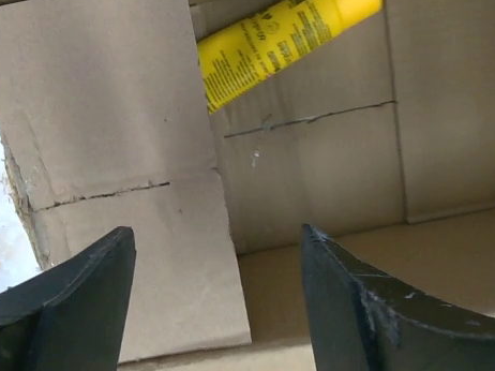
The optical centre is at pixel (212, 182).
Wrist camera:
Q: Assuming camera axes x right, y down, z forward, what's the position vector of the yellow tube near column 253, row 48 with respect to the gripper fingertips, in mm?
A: (21, -90, 72)
